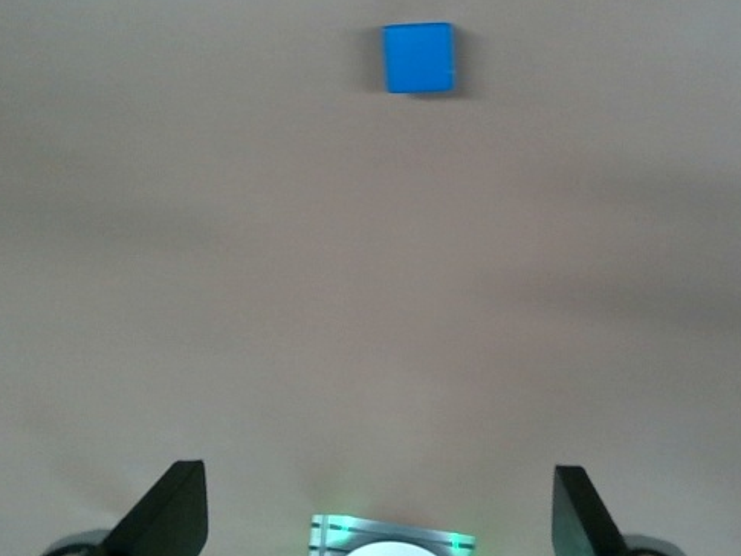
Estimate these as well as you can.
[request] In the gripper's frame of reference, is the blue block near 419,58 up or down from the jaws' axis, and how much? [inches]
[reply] Up by 7.1 inches.
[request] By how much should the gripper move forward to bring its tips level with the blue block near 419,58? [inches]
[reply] 12.0 inches.
